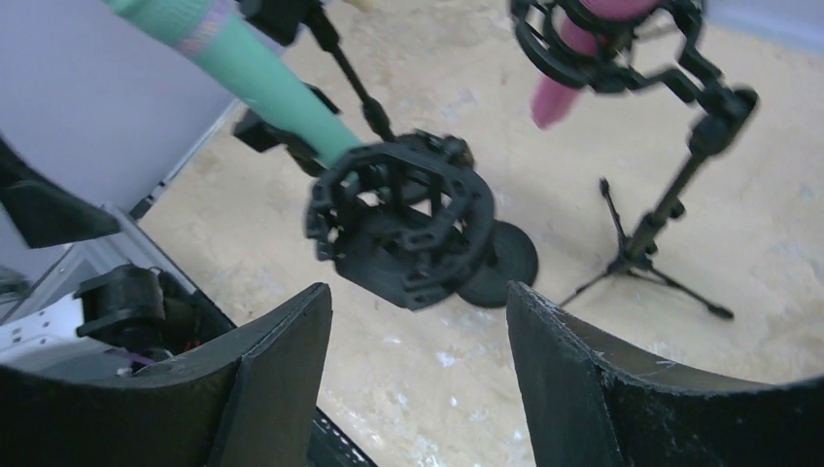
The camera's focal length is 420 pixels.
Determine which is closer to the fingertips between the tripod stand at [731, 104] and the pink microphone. The jaws are nearer to one of the tripod stand at [731, 104] and the pink microphone, namely the tripod stand.
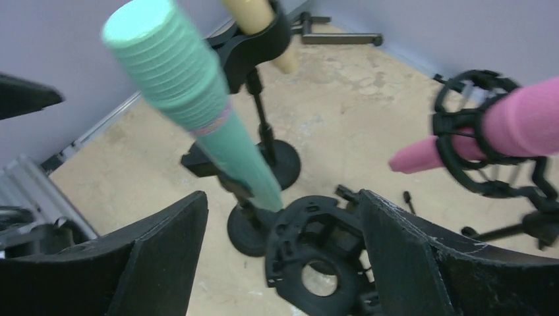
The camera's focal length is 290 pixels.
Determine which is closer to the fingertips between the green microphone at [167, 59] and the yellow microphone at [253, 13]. The jaws are nearer to one of the green microphone at [167, 59] and the yellow microphone at [253, 13], namely the green microphone.
